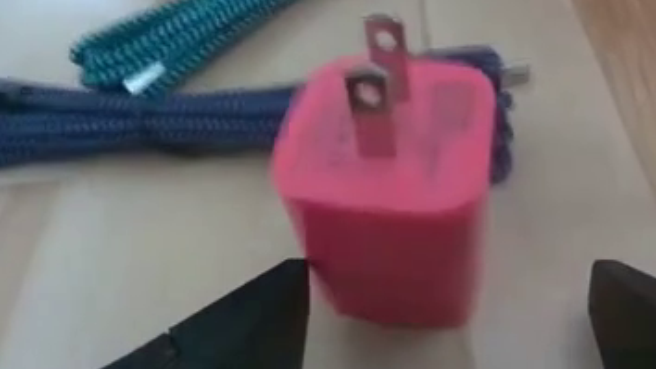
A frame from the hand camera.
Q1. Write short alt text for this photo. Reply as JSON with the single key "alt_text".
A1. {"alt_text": "A pink wall charger with its prongs facing up, in front of bundled dark blue and teal braided cords on a pale surface."}

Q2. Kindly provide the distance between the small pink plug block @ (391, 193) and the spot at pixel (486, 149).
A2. 17 mm

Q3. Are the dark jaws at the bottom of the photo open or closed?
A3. Open, with a gap between

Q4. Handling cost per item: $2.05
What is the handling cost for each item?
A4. The handling cost is $2.05 per item.

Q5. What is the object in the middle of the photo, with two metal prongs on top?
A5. A pink plug-in charger block

